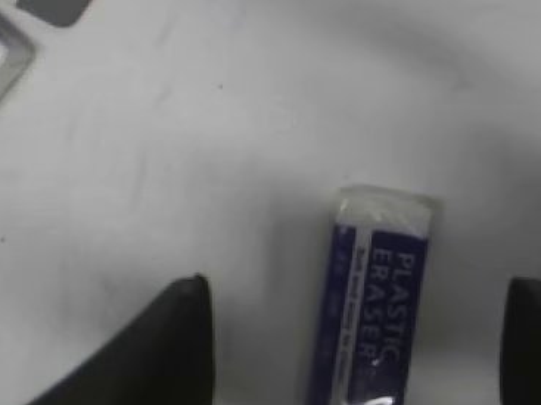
Q1. In the direction the gripper is pointing, how far off is the blue eraser located at column 370, row 315?
(A) 10 millimeters (B) 21 millimeters (C) 44 millimeters
A1. B

Q2. Hey, is the hand aimed at the blue eraser located at column 370, row 315 to within about 20 millimeters?
(A) No (B) Yes
A2. B

